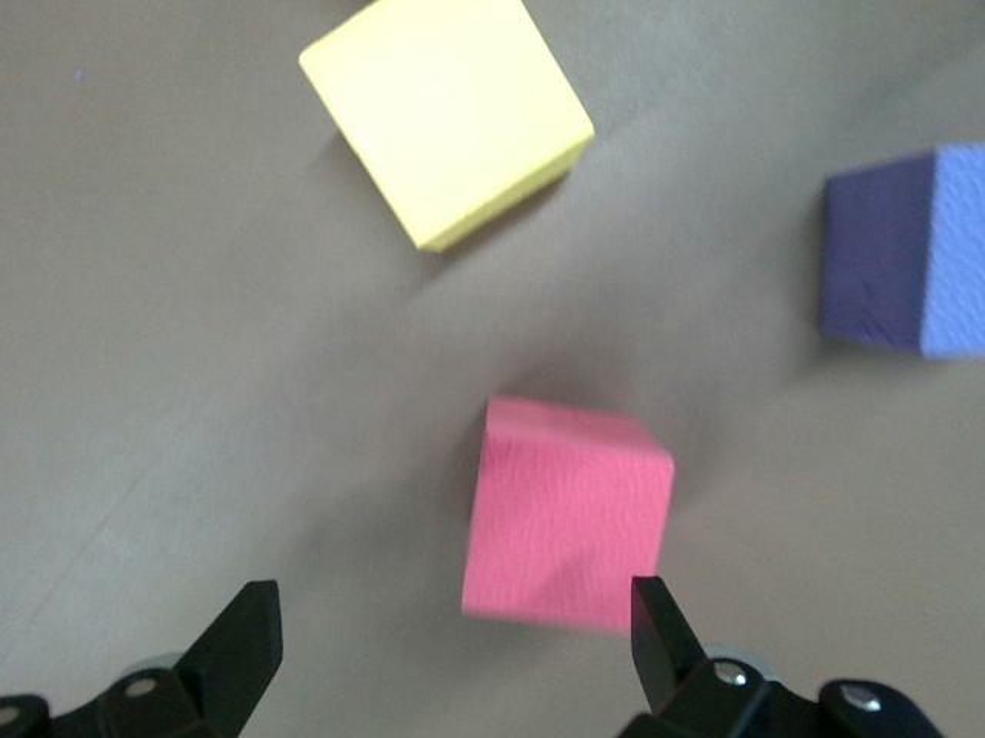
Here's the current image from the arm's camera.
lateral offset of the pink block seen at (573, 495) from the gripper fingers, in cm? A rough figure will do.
4 centimeters to the right
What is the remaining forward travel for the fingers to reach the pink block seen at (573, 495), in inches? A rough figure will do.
~1 inch
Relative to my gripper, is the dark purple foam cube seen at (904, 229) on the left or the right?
right
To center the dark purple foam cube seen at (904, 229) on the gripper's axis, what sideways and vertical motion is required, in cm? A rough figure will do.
13 centimeters to the right and 10 centimeters up
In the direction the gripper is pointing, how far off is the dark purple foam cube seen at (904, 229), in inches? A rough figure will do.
~1 inch
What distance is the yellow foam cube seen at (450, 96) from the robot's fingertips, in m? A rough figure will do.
~0.14 meters
